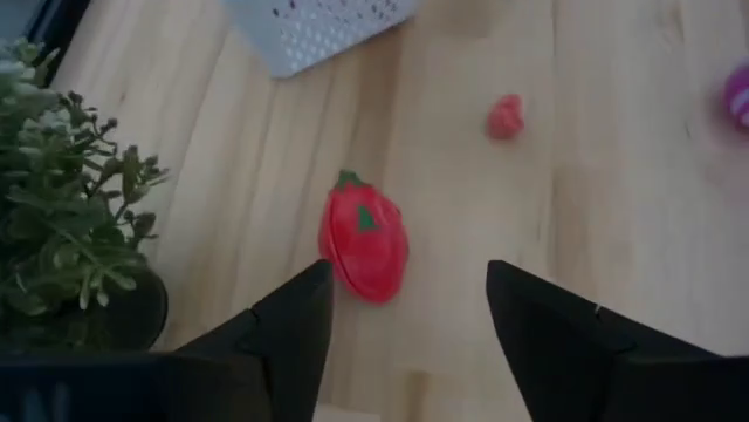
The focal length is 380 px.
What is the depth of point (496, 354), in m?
0.22
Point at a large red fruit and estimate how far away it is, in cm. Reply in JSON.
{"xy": [363, 239], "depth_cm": 19.8}
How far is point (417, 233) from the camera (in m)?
0.24
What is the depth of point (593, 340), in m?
0.06
